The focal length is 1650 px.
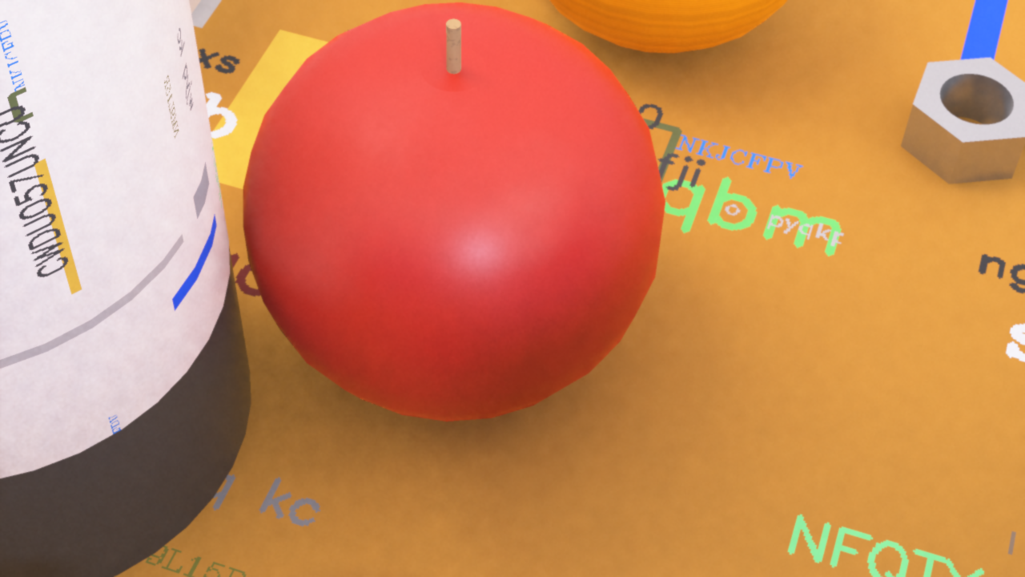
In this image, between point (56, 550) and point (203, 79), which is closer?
point (56, 550)

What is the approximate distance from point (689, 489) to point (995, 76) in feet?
0.419

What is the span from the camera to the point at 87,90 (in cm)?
22.4

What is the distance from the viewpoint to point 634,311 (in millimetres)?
301

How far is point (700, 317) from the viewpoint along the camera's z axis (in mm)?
344

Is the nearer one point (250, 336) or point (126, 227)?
point (126, 227)

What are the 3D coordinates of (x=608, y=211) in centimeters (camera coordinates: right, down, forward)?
(1.7, -1.3, 28.4)

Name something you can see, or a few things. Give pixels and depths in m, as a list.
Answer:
- nut (958, 139): 0.360 m

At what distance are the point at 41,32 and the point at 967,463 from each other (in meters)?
0.198

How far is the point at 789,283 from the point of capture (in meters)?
0.350

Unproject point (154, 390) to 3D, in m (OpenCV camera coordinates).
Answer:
(-0.060, 0.017, 0.275)

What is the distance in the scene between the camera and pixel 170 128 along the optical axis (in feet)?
0.814

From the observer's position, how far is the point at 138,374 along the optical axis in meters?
0.269

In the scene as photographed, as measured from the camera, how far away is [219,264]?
0.939 feet

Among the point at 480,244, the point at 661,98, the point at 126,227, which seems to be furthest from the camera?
the point at 661,98

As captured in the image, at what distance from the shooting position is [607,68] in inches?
11.96

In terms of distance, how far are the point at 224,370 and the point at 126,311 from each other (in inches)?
1.77

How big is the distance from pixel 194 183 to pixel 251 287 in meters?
0.084
